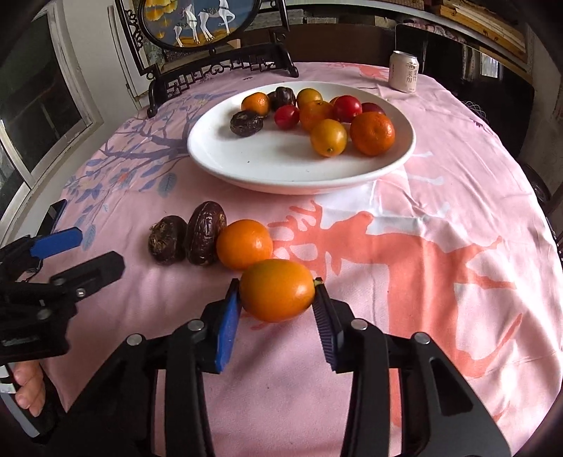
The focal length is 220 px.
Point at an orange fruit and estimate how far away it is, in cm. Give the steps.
Location: (276, 289)
Endpoints: (240, 295), (314, 284)
Apparent size = sqrt((314 - 240)**2 + (295 - 284)**2) = 75 px
Actual size ~ 3.8 cm
Distance = focal length * actual size / apparent size = 220 * 3.8 / 75 = 11.1 cm
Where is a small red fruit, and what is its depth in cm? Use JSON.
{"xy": [347, 105], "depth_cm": 18.9}
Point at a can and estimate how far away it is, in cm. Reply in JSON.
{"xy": [403, 65], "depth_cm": 28.8}
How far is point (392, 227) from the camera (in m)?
0.15
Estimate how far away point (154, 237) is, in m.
0.15
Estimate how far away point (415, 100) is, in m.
0.28
